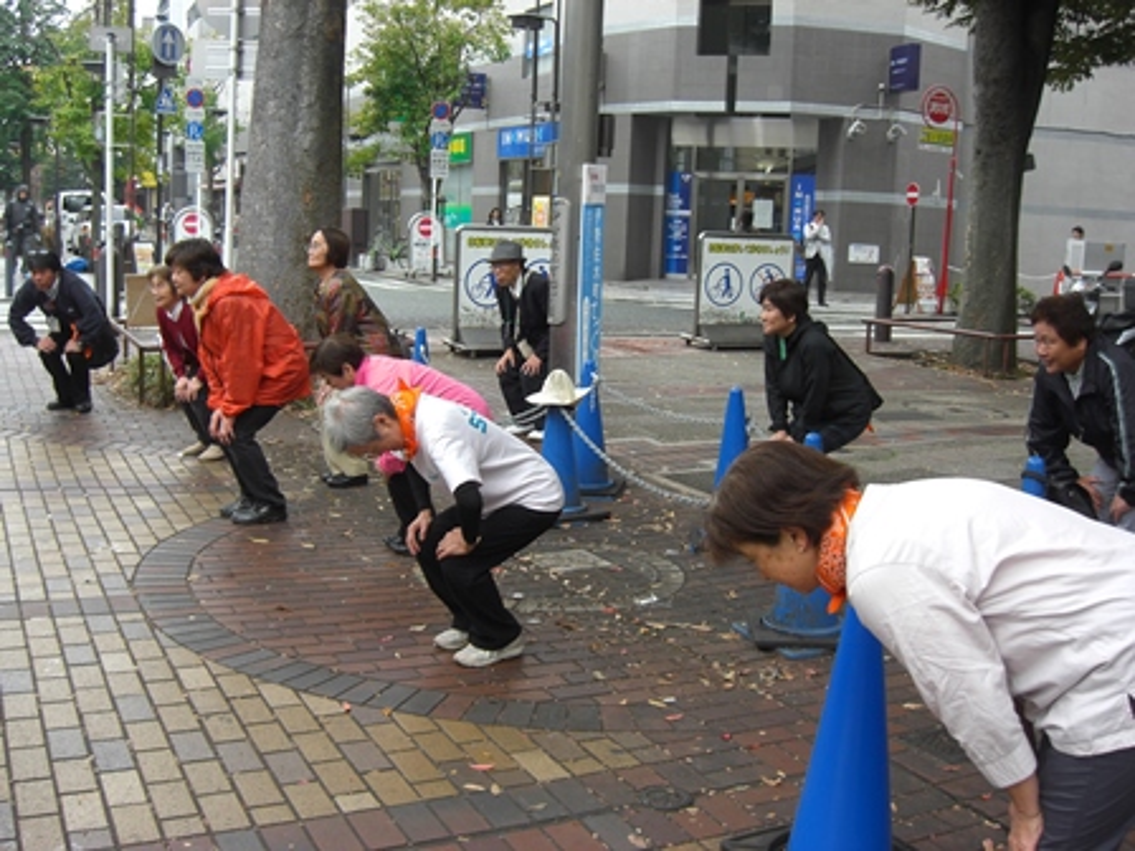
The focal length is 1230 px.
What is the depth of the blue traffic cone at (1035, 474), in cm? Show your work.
Edges: (1035, 455), (1034, 495)
True size ≈ 13.6 cm
Size in pixels = √((1035 - 1034)² + (495 - 455)²) = 40 px
Distance = focal length × true size / size in pixels = 1230 × 13.6 / 40 = 418.2 cm
